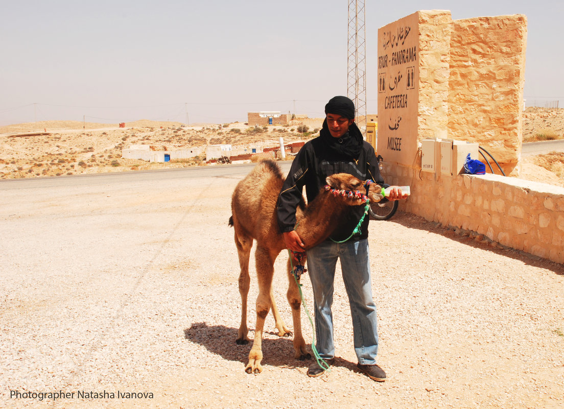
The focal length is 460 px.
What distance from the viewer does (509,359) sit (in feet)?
13.2

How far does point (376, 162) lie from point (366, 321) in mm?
1283

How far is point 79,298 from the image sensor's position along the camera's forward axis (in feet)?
19.7

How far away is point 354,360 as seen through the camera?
4086 millimetres

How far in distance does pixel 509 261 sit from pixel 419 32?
16.6 feet

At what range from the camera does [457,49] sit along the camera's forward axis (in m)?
9.98

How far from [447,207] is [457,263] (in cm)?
209

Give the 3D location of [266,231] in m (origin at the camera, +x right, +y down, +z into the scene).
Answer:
(-0.13, 0.23, 3.94)

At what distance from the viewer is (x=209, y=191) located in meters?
15.5

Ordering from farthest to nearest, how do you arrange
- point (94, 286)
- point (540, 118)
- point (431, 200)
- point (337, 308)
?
1. point (540, 118)
2. point (431, 200)
3. point (94, 286)
4. point (337, 308)

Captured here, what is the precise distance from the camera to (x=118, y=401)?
11.7ft

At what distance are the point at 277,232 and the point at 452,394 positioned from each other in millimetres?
1859

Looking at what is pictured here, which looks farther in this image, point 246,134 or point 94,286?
point 246,134

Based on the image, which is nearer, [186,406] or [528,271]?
[186,406]

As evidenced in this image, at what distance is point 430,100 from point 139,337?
24.3ft

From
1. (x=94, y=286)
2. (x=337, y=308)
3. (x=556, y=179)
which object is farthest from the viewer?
(x=556, y=179)

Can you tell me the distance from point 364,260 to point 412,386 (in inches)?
42.3

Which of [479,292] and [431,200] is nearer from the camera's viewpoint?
[479,292]

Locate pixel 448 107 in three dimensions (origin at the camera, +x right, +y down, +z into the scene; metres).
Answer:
(3.71, -2.16, 10.17)

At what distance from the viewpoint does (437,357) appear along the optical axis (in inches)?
161

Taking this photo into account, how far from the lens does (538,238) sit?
6.61 metres

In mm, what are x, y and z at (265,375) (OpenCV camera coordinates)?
(-137, 1456, 3900)

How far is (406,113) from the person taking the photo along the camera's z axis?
32.5ft
